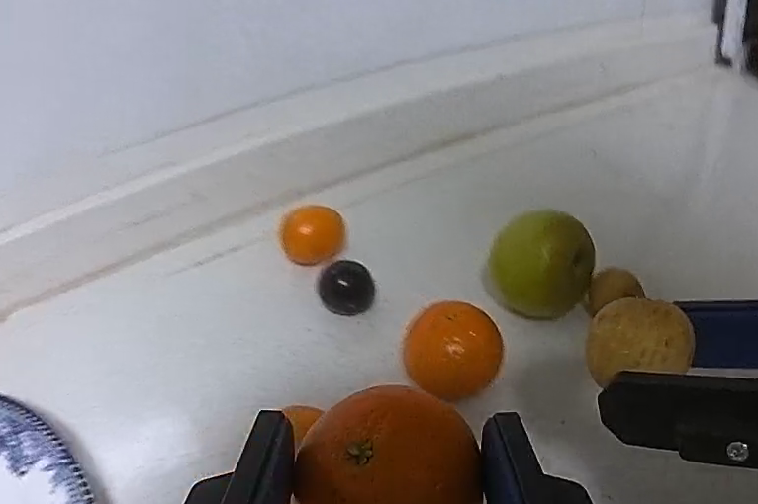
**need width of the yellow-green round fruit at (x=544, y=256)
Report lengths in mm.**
approximately 47 millimeters

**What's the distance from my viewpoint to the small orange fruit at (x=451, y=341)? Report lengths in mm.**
approximately 229 millimeters

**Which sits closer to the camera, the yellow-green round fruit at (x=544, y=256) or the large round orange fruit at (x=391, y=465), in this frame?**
the large round orange fruit

